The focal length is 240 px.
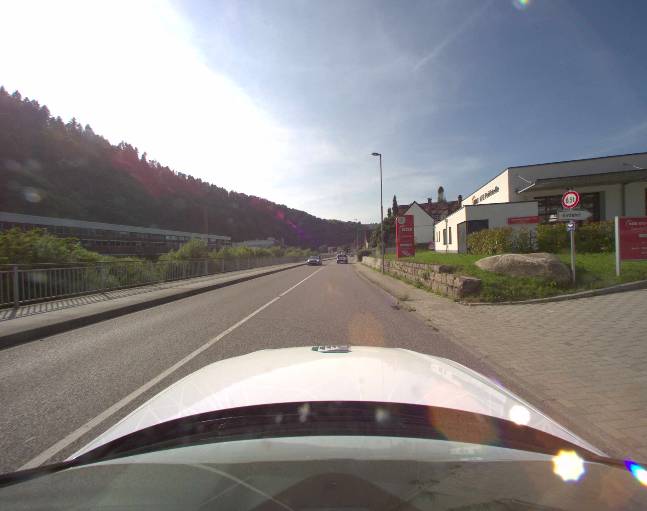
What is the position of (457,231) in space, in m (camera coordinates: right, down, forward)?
(10.04, -1.75, 18.76)

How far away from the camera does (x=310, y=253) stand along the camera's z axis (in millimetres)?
59540

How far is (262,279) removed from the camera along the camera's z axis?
15.9 meters

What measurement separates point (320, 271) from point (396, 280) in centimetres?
1129

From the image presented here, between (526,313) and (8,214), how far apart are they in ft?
229

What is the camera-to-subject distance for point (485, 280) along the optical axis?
6620 millimetres

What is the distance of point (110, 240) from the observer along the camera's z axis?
59236 mm

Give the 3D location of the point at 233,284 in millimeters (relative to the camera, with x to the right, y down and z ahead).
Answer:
(-5312, 1664, 13629)

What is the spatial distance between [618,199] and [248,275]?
2554 centimetres

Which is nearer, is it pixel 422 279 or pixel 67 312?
pixel 67 312

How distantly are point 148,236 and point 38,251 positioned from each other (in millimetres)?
46635

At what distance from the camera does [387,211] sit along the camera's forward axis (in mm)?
70340

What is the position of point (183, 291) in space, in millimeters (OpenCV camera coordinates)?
(-5691, 1472, 9556)

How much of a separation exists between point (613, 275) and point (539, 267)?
1.57 metres

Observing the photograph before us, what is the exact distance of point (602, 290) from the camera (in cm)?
560

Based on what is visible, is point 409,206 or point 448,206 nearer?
point 409,206

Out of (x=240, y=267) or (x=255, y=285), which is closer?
(x=255, y=285)

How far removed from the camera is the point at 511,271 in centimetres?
685

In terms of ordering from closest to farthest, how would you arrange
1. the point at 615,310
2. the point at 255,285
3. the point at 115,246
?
1. the point at 615,310
2. the point at 255,285
3. the point at 115,246

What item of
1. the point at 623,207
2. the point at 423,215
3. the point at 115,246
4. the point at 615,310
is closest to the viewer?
the point at 615,310

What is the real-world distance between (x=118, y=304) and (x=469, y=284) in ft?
33.0

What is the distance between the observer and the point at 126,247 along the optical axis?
208 feet

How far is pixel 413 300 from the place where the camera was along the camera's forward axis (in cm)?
752
